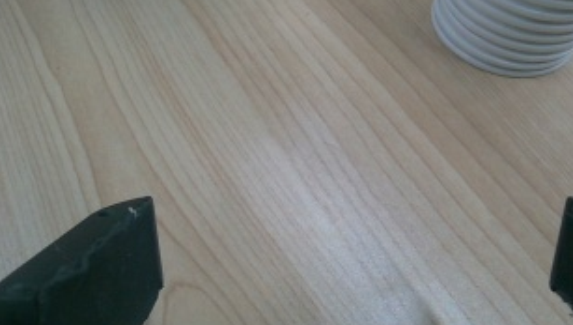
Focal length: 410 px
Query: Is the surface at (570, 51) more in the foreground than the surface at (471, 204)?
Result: no
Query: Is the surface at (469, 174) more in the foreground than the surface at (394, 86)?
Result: yes
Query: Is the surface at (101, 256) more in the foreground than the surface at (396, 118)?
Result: yes
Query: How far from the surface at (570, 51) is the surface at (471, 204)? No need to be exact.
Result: 4 inches
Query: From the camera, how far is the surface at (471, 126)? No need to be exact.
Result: 7 inches
